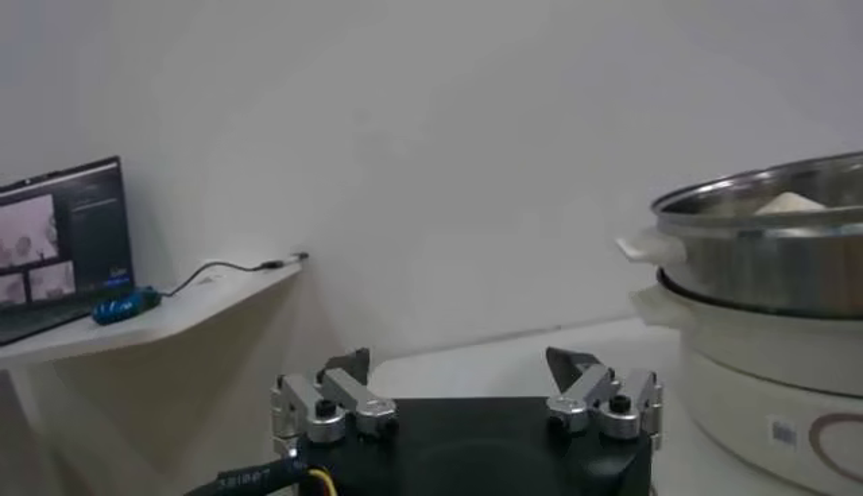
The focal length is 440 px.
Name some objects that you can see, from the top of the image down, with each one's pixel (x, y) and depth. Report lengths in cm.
metal steamer basket: [709, 243]; 33.5 cm
black laptop: [65, 247]; 80.2 cm
white electric steamer pot: [761, 272]; 30.6 cm
blue computer mouse: [139, 301]; 56.6 cm

